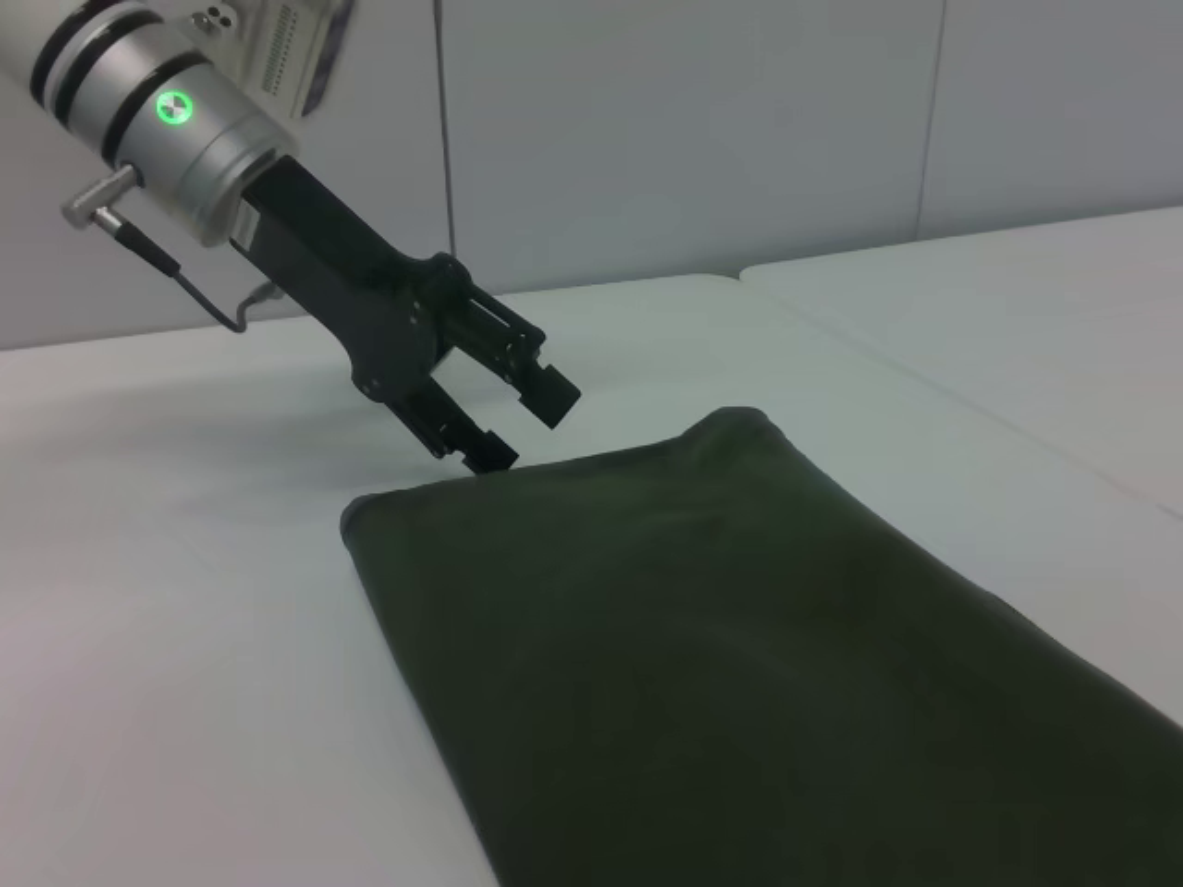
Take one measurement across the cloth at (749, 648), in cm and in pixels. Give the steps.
True span ≈ 23.8 cm
Edge pixels: (390, 648), (1061, 648)
Apparent span = 1061 - 390 = 671 px
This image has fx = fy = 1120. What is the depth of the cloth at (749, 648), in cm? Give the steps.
Distance = focal length · true span / apparent span = 1120 · 23.8 / 671 = 39.7 cm
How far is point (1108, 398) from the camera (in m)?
0.612
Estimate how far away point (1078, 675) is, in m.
0.387
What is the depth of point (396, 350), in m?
0.471
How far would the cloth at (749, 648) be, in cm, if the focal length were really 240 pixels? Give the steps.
Distance = focal length · true span / apparent span = 240 · 23.8 / 671 = 8.5 cm
